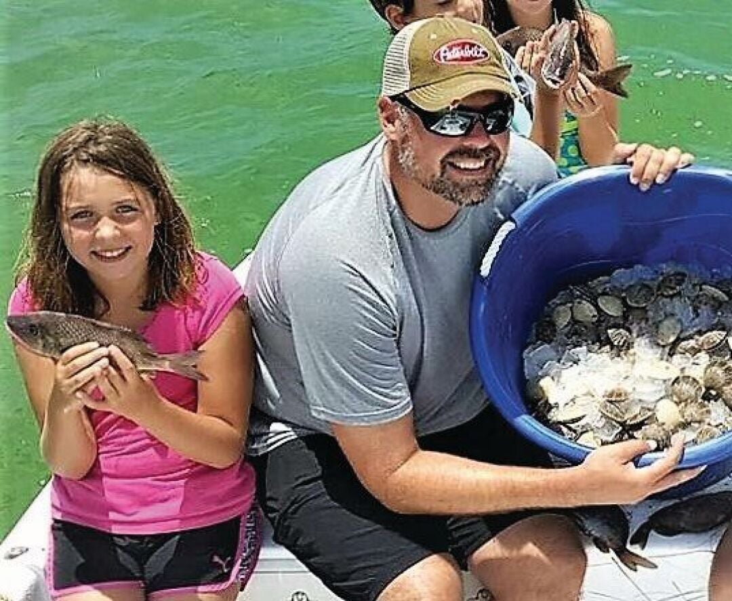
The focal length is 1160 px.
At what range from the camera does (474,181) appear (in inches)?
76.7

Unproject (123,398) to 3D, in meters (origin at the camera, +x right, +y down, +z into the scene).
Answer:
(-0.41, 0.16, 1.96)

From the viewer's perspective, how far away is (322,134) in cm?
555

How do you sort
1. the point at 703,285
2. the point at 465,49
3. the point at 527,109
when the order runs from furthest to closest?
the point at 527,109 → the point at 703,285 → the point at 465,49

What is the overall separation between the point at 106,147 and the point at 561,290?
101 centimetres

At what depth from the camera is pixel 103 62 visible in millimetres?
6281

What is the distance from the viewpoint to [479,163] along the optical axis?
194cm

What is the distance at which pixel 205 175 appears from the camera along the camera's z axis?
17.1 ft

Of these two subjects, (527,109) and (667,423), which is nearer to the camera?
(667,423)

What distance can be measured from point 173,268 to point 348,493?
53 centimetres

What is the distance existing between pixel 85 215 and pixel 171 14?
508 cm

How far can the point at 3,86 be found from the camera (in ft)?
19.9

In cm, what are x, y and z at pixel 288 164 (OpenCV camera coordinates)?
(-36, -62, 531)

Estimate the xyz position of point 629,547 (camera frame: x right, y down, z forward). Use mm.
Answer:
(493, 462, 2174)

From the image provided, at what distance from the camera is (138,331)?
7.12ft

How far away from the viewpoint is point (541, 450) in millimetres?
2238

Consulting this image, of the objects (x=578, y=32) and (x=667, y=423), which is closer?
(x=667, y=423)

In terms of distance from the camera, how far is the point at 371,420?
1.99m

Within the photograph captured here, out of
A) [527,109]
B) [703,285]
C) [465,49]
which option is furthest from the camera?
[527,109]

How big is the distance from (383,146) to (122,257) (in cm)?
52

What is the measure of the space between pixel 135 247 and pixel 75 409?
31cm

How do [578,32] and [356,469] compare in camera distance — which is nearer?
[356,469]

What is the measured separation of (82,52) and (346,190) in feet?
15.5
